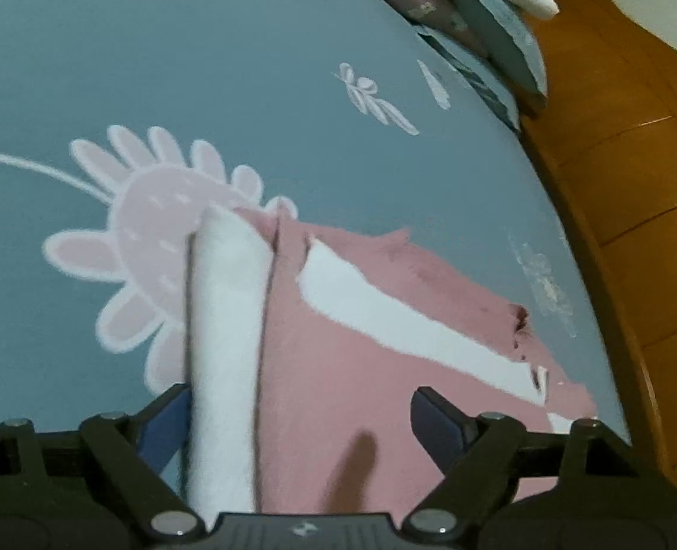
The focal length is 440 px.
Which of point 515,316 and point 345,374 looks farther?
point 515,316

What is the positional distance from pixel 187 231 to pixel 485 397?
0.200 meters

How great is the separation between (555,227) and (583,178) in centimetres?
20.8

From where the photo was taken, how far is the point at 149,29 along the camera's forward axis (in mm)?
225

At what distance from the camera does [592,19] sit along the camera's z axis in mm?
1129

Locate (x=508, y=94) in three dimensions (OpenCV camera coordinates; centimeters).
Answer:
(47.2, -49.6, 108.0)

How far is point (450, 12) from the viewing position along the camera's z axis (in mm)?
910

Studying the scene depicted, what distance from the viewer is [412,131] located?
18.17 inches

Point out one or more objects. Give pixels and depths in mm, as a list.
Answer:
- grey-blue sheet (131, 9): 220 mm
- polished orange-brown wooden headboard (664, 215): 802 mm

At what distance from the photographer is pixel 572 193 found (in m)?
0.983

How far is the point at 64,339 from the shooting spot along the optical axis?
0.398ft

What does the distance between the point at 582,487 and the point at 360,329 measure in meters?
0.144

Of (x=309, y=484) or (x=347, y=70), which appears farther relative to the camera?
(x=347, y=70)

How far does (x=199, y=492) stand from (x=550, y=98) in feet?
4.361

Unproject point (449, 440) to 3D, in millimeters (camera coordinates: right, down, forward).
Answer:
(30, 44, 109)

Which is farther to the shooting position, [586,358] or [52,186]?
[586,358]

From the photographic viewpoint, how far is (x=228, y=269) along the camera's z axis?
0.164m

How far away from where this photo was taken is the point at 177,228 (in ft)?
0.582
